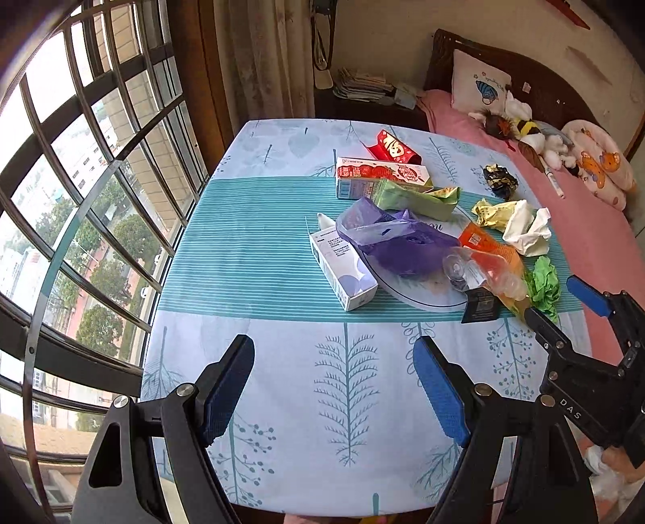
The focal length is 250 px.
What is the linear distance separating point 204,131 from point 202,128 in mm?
11

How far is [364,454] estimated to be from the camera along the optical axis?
18.7cm

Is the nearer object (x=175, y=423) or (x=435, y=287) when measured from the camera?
(x=175, y=423)

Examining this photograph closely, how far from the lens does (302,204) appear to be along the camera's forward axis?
1.077ft

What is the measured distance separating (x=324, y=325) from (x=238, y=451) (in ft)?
0.52

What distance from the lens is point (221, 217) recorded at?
31.5cm

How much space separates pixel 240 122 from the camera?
0.74m

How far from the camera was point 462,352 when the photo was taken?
0.24 m

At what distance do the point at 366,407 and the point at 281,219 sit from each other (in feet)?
0.81

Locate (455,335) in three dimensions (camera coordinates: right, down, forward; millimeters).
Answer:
(136, 65, 247)

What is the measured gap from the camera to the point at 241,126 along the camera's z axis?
752 millimetres

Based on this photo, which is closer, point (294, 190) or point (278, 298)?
point (278, 298)

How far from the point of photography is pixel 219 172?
36.3 cm

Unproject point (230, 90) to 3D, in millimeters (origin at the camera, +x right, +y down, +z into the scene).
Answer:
(-343, -621, 597)

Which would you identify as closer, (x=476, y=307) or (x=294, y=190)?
(x=476, y=307)

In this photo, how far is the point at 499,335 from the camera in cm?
24.7

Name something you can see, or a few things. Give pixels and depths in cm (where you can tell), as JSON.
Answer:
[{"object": "red-and-white carton", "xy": [381, 175]}, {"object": "barred window", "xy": [93, 169]}, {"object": "table", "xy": [258, 250], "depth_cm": 29.0}, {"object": "white box", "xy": [343, 268], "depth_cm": 24.3}, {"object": "green packet", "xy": [419, 198], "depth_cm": 28.4}, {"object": "purple plastic bag", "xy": [397, 240]}]

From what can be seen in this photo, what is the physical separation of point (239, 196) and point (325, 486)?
38.0 cm
